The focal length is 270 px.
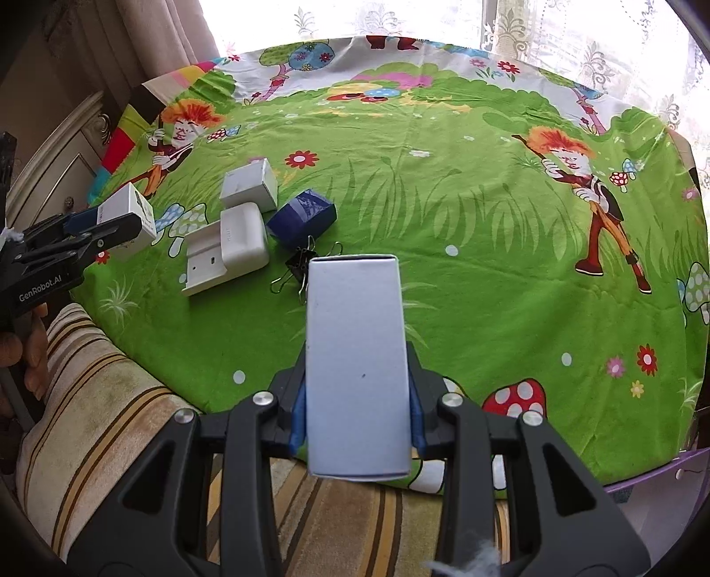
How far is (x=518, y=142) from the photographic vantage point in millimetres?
268

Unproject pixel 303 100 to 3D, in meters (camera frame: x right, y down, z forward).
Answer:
(-0.092, -0.284, 0.371)

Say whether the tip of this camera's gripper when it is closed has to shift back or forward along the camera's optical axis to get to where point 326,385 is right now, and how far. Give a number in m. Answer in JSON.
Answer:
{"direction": "back", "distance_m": 0.042}

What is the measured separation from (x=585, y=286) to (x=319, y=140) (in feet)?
1.036

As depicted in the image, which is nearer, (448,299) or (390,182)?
(448,299)

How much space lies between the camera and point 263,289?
0.198 metres

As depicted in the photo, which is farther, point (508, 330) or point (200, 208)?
point (200, 208)

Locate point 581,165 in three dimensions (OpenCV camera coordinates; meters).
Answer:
(0.285, -0.142, 0.244)

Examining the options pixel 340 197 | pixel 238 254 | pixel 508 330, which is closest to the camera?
pixel 508 330

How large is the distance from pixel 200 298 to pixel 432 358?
184 mm

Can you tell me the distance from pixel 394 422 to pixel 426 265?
0.132 meters

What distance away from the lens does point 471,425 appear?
6.4 centimetres

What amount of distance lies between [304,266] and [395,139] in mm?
194

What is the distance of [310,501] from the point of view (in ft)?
0.339

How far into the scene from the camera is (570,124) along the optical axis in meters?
0.286

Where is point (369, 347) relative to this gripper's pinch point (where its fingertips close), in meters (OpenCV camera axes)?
(0.002, -0.012, -0.037)

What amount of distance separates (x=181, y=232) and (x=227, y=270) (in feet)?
0.364

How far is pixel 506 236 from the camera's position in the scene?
0.200 m

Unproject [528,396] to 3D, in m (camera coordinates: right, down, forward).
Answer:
(0.109, 0.078, 0.139)

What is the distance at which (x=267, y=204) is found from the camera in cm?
22.8

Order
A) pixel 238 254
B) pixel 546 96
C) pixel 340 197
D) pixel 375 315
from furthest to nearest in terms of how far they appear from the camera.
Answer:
pixel 546 96 → pixel 340 197 → pixel 238 254 → pixel 375 315

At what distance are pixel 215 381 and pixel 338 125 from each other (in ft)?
1.022

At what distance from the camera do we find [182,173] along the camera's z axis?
309mm

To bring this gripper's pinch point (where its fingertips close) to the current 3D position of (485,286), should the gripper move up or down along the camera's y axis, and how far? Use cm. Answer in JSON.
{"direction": "up", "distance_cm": 2.8}

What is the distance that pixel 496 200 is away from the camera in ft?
0.722

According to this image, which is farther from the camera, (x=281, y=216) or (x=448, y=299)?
(x=281, y=216)

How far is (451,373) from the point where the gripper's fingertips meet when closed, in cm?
6.5
